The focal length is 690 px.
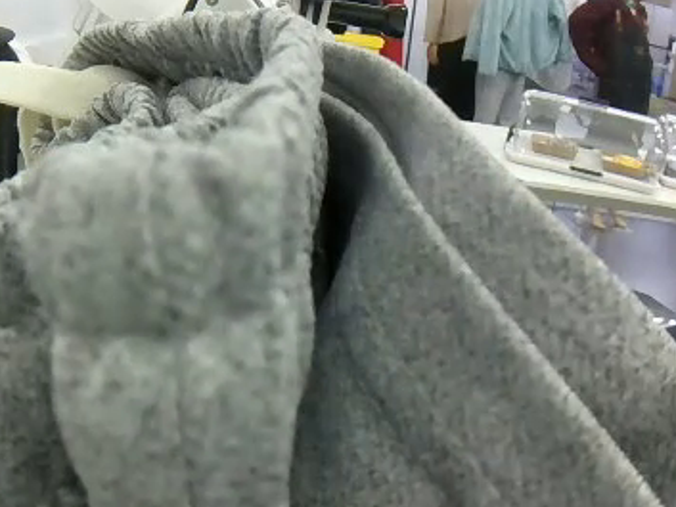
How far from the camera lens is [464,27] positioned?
3999 millimetres

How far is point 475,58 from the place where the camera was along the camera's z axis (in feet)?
12.279

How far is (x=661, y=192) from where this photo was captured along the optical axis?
1.828 m

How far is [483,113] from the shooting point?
3872 mm

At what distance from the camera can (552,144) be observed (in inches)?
74.29

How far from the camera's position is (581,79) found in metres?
4.106

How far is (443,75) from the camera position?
4105 millimetres
